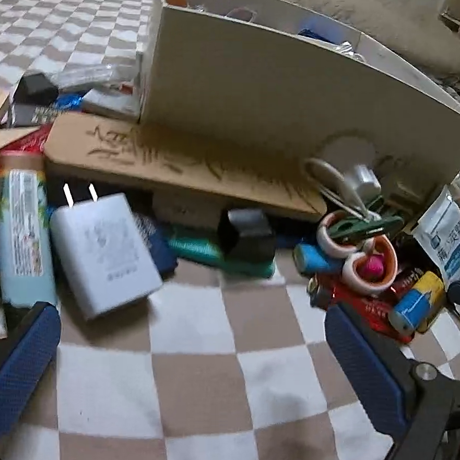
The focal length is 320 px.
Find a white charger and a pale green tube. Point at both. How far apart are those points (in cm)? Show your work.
White charger: at (105, 251), depth ≈ 12.7 cm
Pale green tube: at (22, 231), depth ≈ 12.1 cm
Difference in the image plane ≈ 3.7 cm
Depth difference = 12.7 - 12.1 = 0.6 cm
Distance = √(difference in the image plane² + depth difference²) = √(3.7² + 0.6²) = 3.7 cm
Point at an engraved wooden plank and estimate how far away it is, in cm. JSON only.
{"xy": [184, 163], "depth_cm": 16.9}
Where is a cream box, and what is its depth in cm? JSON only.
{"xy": [288, 90], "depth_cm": 16.8}
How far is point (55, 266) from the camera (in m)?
0.14
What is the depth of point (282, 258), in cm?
19.0
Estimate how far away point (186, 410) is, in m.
0.11
